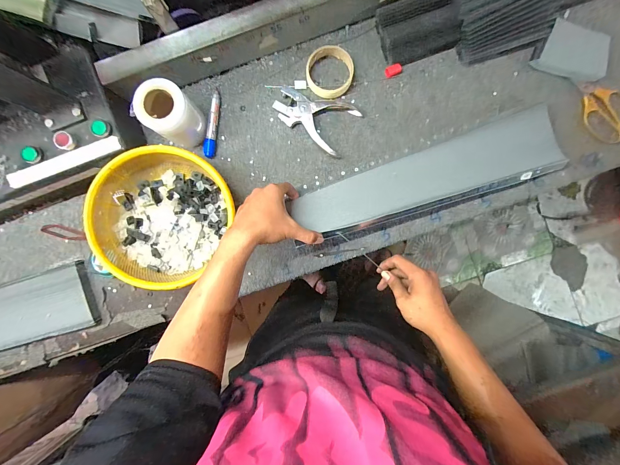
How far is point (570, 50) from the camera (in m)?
0.493
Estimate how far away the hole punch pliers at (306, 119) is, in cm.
52.7
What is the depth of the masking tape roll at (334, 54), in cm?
52.4
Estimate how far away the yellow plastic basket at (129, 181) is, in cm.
49.1
